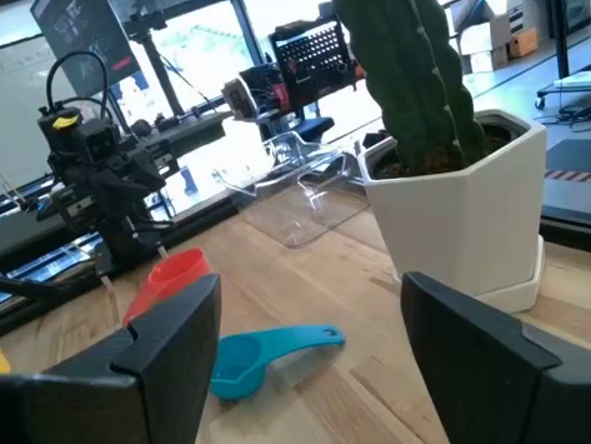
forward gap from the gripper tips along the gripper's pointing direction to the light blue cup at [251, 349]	21.0 centimeters.
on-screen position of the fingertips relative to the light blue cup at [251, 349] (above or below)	Above.
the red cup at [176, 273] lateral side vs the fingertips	Left.
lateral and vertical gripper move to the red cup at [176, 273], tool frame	14.2 centimeters to the left, 19.4 centimeters down.
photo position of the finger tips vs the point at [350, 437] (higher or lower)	Higher.
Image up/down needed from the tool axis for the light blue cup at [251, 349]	Down.
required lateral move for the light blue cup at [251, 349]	Left.
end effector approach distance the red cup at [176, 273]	37.4 centimeters.
